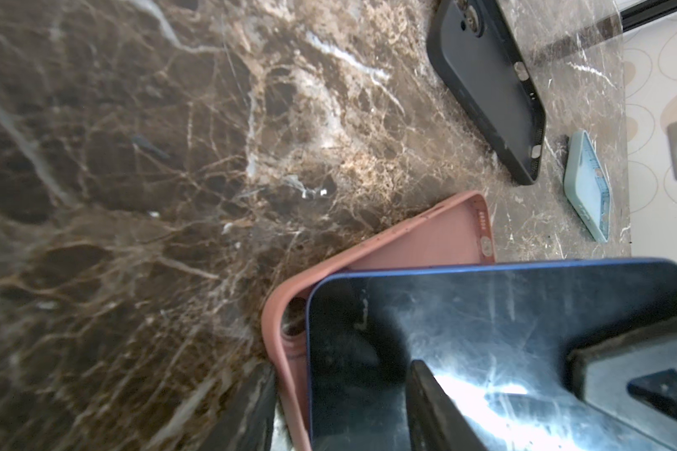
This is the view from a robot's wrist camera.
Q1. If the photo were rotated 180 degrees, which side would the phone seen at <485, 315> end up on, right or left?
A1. left

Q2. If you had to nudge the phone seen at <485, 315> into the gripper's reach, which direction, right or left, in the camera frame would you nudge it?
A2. left

